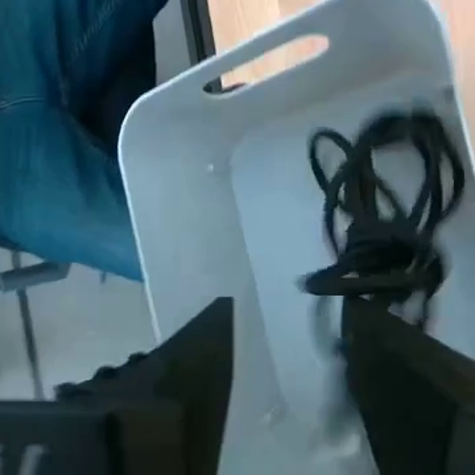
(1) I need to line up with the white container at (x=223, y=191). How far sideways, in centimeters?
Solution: The arm's lateral step to align the jaws with the white container at (x=223, y=191) is 2.3 centimeters to the left.
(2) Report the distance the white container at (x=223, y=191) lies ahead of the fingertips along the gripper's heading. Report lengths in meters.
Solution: Counting only the direction the gripper points, the white container at (x=223, y=191) is ahead of the jaw tips by 0.137 meters.
